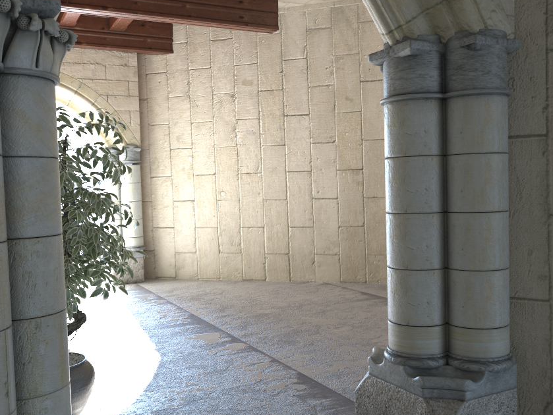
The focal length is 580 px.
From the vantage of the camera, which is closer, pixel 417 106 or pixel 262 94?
pixel 417 106

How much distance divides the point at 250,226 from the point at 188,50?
7.85 ft

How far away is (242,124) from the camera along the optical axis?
24.0 feet

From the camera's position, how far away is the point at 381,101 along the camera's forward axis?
2465 mm

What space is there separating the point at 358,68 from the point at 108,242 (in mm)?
4558

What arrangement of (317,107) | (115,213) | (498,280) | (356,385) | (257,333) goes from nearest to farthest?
(498,280) → (115,213) → (356,385) → (257,333) → (317,107)

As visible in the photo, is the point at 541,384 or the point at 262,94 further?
the point at 262,94

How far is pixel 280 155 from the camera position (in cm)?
719

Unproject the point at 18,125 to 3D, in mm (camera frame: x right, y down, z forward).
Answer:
(-726, -231, 1644)

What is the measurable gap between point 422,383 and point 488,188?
811 millimetres

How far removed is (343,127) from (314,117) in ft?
1.23

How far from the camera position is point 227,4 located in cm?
629

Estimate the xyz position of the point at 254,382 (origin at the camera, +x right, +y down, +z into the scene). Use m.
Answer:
(-0.14, 1.06, 3.52)

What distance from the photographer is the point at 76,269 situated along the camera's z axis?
297 centimetres

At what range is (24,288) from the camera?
166 cm

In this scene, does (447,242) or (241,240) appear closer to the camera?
(447,242)

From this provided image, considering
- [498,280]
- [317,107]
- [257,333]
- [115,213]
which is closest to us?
[498,280]

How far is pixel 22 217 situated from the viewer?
1.65 meters

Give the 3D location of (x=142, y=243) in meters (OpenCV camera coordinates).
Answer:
(-1.74, 0.47, 7.56)

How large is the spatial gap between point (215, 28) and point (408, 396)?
235 inches

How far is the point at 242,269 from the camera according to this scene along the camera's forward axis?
740cm

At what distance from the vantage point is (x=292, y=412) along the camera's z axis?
3.03 meters

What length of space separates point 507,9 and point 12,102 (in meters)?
1.88
